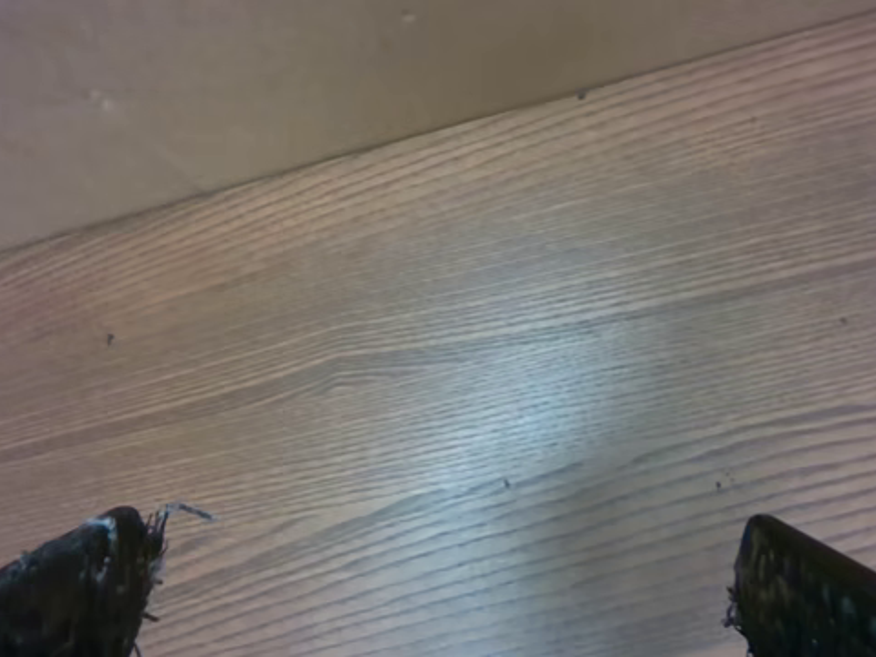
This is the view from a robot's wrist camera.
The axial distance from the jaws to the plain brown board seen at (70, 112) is 12 inches.
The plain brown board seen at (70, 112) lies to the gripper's left.
